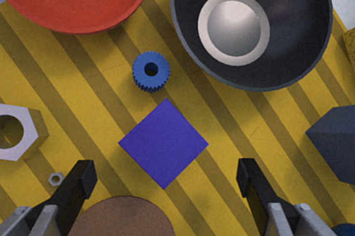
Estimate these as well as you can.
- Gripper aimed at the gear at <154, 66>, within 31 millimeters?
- Nope.
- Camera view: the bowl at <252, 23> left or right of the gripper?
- For the bowl at <252, 23>, it's right.
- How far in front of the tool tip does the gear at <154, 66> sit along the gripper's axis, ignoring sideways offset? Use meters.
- About 0.051 meters along the axis.
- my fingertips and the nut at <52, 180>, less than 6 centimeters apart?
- Nope.
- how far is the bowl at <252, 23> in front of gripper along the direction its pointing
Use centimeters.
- Still 9.7 centimeters.
